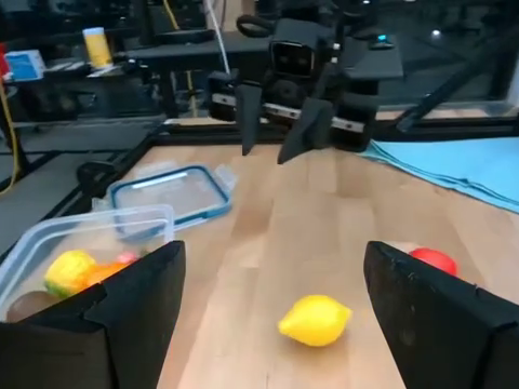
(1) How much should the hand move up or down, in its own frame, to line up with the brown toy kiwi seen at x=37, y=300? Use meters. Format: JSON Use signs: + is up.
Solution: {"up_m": -0.145}
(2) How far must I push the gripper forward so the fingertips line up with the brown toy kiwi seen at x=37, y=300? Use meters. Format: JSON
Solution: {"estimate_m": 0.175}
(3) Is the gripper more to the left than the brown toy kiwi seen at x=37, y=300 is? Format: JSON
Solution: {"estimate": false}
